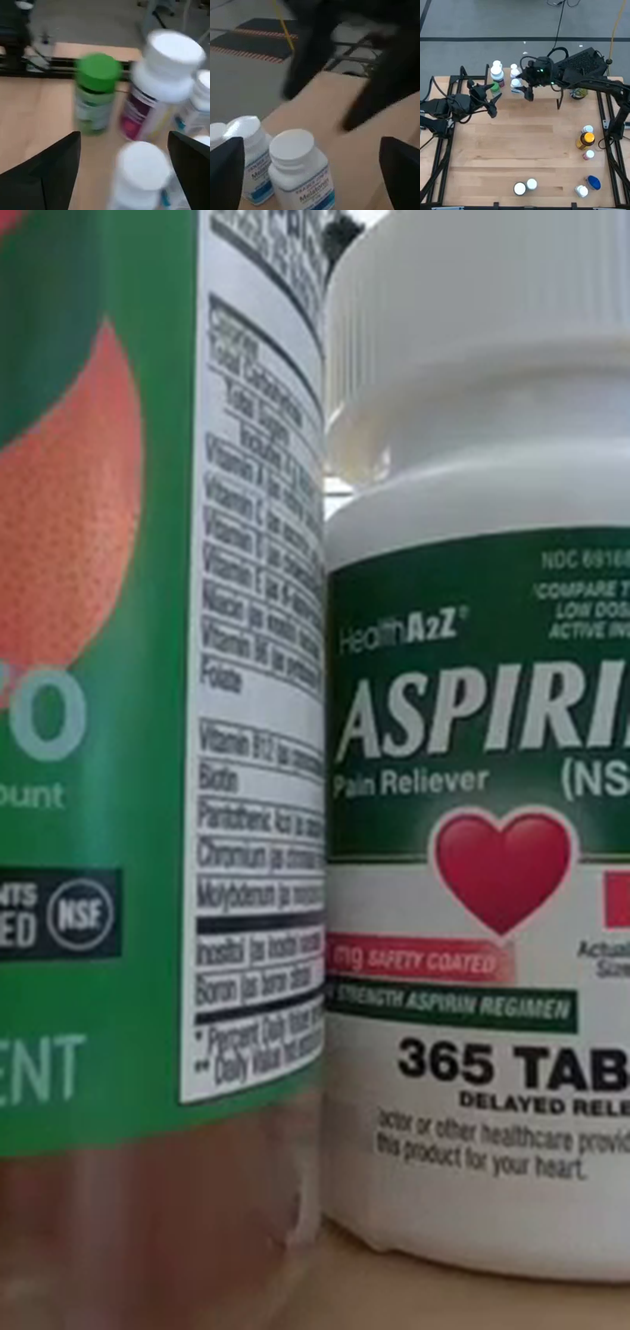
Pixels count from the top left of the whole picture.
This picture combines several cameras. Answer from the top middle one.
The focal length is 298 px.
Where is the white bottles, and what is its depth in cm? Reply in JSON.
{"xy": [302, 175], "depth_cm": 24.7}
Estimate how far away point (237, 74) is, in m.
2.981
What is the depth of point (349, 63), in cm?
263.5
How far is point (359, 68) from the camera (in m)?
2.520
